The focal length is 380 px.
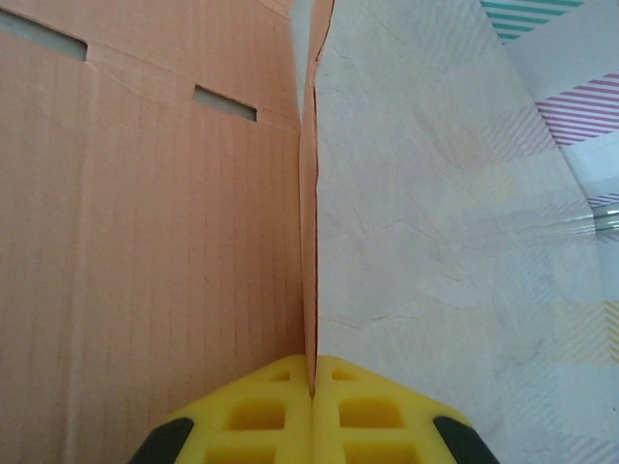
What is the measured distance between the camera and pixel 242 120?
111 mm

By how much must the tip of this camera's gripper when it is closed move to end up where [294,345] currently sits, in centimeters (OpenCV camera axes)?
(-0.5, -0.3, 1.6)

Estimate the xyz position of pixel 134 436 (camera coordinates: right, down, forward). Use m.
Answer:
(-0.035, 0.041, 0.076)

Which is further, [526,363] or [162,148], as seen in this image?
[526,363]

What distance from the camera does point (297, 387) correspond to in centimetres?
7.5

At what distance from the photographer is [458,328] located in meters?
0.182

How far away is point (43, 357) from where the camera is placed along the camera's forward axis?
0.068 metres

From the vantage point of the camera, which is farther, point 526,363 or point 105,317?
point 526,363

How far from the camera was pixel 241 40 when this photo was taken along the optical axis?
116mm

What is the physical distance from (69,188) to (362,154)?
105 mm

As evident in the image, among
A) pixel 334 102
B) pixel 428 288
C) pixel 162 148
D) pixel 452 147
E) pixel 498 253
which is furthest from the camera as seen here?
pixel 498 253

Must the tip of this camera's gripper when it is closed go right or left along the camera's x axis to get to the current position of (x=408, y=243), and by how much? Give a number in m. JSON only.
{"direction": "right", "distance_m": 0.043}

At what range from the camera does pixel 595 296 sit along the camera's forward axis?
42.5 centimetres

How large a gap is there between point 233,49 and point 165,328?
82 mm

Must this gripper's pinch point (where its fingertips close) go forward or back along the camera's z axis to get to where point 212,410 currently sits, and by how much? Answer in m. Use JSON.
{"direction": "back", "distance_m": 0.026}

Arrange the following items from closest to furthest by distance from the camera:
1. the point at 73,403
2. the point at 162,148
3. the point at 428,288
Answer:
the point at 73,403 < the point at 162,148 < the point at 428,288

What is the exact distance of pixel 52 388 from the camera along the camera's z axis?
6.8 cm

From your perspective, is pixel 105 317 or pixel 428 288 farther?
pixel 428 288

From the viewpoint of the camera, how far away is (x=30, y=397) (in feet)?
0.217

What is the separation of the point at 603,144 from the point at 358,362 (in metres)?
0.484

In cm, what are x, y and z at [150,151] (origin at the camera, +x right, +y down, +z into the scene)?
(-3.7, -1.9, 9.0)

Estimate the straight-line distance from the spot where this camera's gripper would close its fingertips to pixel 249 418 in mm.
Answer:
24

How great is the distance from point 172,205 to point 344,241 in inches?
2.50

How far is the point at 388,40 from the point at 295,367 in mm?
166

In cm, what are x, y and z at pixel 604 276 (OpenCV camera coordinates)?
(42.4, 6.2, 53.4)

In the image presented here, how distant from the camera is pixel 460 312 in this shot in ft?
0.612
